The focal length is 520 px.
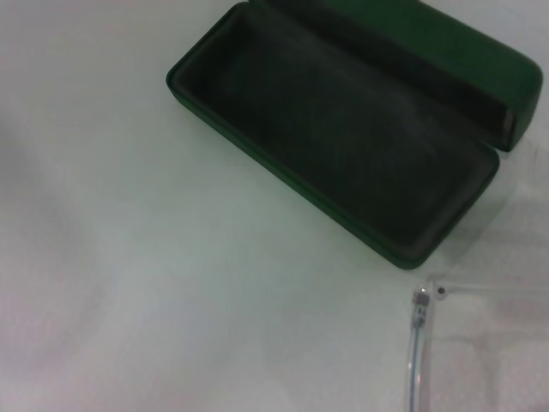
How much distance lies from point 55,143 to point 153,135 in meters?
0.058

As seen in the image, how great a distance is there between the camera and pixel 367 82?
26.2 cm

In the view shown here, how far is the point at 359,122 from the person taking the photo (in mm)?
258

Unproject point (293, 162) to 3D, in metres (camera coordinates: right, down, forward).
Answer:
(0.007, -0.023, 0.257)

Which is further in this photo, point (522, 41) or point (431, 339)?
point (522, 41)

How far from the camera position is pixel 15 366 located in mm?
255

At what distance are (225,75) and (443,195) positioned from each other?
130 millimetres

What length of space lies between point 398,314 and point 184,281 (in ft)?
0.339

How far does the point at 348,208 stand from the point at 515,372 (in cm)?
9.8

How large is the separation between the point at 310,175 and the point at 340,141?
2.3 centimetres

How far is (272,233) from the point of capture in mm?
257

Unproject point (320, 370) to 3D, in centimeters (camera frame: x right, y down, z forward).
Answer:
(1.8, 7.1, 23.0)

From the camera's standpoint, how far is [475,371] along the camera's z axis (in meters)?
0.219

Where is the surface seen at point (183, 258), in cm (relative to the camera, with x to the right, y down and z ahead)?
(-4.9, 2.5, 26.0)

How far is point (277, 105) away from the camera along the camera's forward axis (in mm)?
270

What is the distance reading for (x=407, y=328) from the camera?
0.754ft

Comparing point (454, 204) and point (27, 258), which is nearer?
point (454, 204)

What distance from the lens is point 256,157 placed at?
265 millimetres

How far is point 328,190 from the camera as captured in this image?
24.9cm

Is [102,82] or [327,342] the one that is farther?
[102,82]

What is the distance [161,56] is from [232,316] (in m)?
0.160
